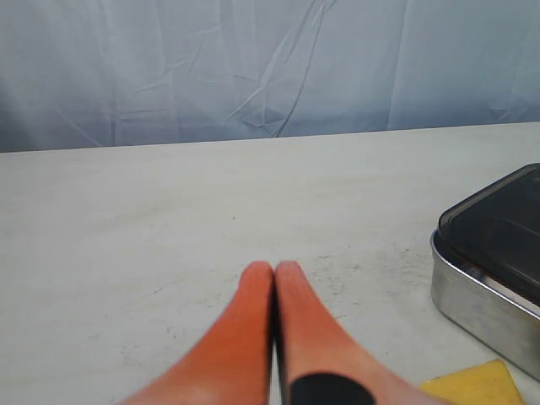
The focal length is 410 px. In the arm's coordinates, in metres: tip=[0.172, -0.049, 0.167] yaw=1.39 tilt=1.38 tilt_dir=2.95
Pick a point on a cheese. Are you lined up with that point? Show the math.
Cheese: pixel (472, 384)
Spot straight below the gripper: below the picture
Offset right in the picture ≈ 0.141 m
Offset up in the picture ≈ 0.081 m
Picture right, in the arm's axes = (cos(yaw), sin(yaw)) = (cos(1.39), sin(1.39)) = (0.180, 0.984)
Picture up, in the arm's axes = (-sin(yaw), cos(yaw)) = (-0.984, 0.180)
Move = offset right · picture right + offset up · picture up = 0.141 · (0.180, 0.984) + 0.081 · (-0.984, 0.180) = (-0.054, 0.153) m
Goal = tip + move = (0.172, -0.049) + (-0.054, 0.153) = (0.118, 0.104) m
Distance to move = √((-0.054)² + 0.153²) = 0.162 m
Lined up (within 0.02 m)? 0.162 ≥ 0.02, so no
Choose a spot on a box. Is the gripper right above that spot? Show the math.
Box: pixel (481, 308)
Spot straight below the gripper: below the picture
Offset right in the picture ≈ 0.166 m
Offset up in the picture ≈ 0.133 m
Picture right, in the arm's axes = (cos(yaw), sin(yaw)) = (cos(1.39), sin(1.39)) = (0.180, 0.984)
Picture up, in the arm's axes = (-sin(yaw), cos(yaw)) = (-0.984, 0.180)
Move = offset right · picture right + offset up · picture up = 0.166 · (0.180, 0.984) + 0.133 · (-0.984, 0.180) = (-0.101, 0.187) m
Goal = tip + move = (0.172, -0.049) + (-0.101, 0.187) = (0.071, 0.138) m
Distance to move = √((-0.101)² + 0.187²) = 0.213 m
Lined up (within 0.02 m)? 0.213 ≥ 0.02, so no
